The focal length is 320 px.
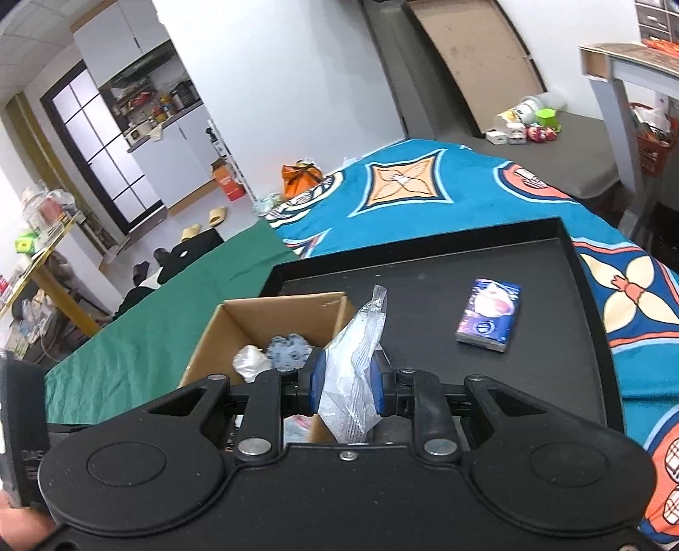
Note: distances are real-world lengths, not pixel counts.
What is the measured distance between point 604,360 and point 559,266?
127 mm

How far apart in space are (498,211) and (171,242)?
2174mm

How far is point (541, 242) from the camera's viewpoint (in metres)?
0.32

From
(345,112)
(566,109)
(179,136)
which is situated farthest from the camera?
(179,136)

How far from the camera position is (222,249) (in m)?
0.62

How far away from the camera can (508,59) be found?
61.9 centimetres

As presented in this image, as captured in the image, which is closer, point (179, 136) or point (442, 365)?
point (442, 365)

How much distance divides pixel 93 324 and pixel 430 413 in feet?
4.46

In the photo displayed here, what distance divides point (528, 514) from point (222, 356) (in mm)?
307

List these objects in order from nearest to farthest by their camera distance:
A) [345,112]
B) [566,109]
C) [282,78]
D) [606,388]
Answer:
[606,388] → [566,109] → [282,78] → [345,112]

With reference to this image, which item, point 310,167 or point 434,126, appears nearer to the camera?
point 434,126

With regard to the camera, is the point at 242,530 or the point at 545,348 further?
the point at 545,348

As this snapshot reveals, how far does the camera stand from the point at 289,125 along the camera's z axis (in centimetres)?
137.8

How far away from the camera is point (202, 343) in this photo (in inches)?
10.80

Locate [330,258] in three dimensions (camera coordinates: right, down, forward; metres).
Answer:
(-0.024, -0.028, 0.413)

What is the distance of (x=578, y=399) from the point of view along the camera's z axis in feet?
0.66

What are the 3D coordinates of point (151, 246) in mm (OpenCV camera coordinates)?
(-1551, -262, 2137)

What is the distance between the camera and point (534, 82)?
0.65 meters

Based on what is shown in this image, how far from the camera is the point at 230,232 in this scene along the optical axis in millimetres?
1638

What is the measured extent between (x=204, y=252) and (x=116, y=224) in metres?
2.24

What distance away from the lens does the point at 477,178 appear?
18.12 inches

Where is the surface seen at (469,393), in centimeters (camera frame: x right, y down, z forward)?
(3.4, 3.3, 8.2)

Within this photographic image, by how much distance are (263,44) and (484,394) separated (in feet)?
5.08
